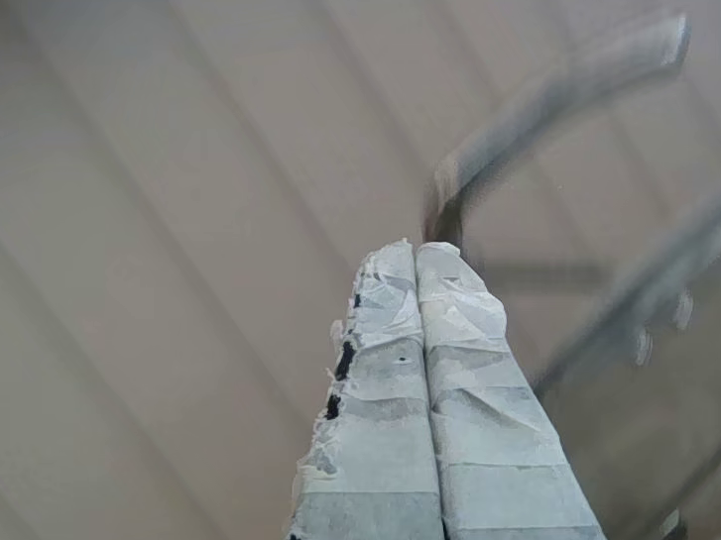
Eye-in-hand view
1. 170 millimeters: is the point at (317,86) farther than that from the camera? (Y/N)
Y
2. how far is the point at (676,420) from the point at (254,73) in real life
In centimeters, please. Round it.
around 38 centimeters
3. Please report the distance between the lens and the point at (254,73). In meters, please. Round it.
around 0.38 meters
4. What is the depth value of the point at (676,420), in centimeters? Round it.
around 47 centimeters
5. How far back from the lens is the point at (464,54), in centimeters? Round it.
around 42 centimeters
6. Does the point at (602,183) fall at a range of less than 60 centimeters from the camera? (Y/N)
Y
